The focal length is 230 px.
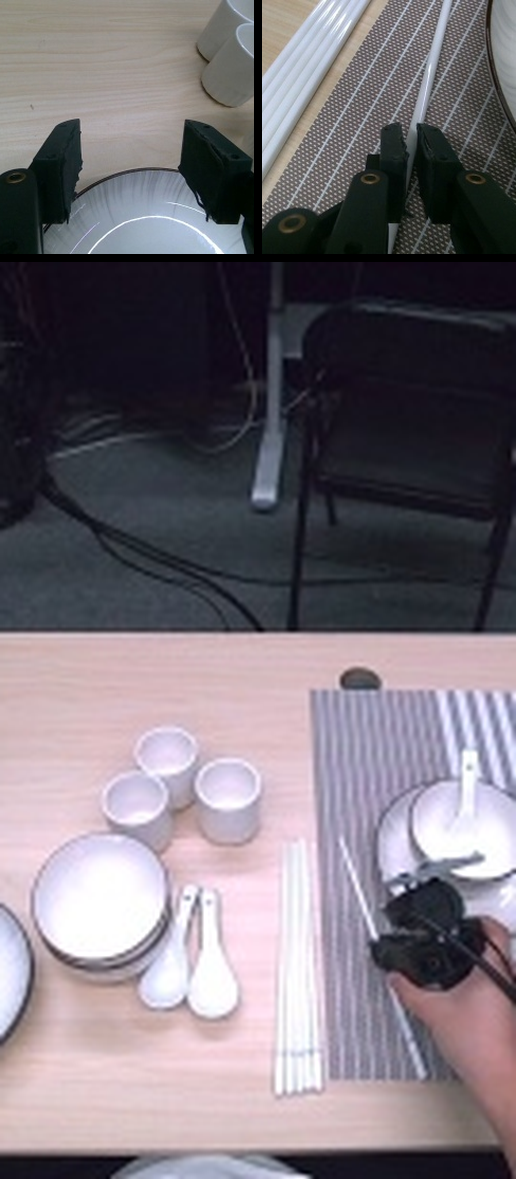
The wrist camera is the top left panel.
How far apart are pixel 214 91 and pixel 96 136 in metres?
0.144

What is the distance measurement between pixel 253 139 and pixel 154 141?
81 millimetres

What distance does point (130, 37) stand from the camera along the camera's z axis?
287mm

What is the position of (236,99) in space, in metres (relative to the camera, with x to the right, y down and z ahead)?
(0.118, -0.030, 0.255)

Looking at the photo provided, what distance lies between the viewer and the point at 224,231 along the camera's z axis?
0.169m

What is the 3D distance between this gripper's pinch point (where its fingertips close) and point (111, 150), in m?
0.090

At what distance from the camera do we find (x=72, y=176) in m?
0.087

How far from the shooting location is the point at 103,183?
5.64 inches

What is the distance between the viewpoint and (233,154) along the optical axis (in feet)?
0.256

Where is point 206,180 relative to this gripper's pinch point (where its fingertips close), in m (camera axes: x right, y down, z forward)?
(0.027, 0.012, -0.027)

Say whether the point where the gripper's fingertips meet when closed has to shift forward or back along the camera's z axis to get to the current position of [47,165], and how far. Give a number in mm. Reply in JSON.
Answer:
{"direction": "back", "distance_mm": 41}

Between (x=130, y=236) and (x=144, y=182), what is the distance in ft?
0.129

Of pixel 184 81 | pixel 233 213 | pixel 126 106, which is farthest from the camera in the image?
pixel 184 81

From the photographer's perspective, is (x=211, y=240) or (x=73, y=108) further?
(x=73, y=108)

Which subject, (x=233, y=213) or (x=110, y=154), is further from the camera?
(x=110, y=154)

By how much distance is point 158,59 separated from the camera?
11.02 inches

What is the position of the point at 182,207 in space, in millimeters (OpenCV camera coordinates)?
(40, 59, 170)

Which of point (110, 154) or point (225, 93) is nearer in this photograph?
point (110, 154)

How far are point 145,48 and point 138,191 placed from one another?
18.9 centimetres

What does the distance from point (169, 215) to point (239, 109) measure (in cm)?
16.9

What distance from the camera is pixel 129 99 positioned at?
237mm

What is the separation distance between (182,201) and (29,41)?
0.215m

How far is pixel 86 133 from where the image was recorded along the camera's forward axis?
0.663ft

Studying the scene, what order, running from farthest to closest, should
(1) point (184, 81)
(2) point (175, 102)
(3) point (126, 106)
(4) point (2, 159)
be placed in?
1. (1) point (184, 81)
2. (2) point (175, 102)
3. (3) point (126, 106)
4. (4) point (2, 159)

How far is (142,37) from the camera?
29.3 cm

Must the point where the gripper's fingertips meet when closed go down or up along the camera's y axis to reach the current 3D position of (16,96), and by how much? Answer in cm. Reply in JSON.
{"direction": "up", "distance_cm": 3.5}

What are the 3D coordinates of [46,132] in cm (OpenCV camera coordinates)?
(-6.9, 0.5, 19.2)
